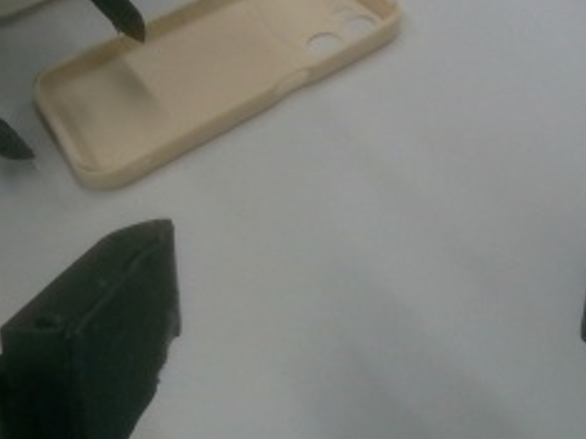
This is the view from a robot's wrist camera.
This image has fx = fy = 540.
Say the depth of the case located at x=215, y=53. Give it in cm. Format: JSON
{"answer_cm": 26.8}
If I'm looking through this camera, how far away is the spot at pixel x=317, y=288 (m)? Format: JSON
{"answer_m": 0.195}
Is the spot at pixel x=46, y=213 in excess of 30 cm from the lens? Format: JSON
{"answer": false}
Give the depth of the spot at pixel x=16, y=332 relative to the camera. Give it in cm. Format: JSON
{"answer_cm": 6.6}
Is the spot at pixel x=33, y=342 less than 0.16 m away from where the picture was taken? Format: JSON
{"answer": true}
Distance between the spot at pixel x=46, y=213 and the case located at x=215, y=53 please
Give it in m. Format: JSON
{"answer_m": 0.108}
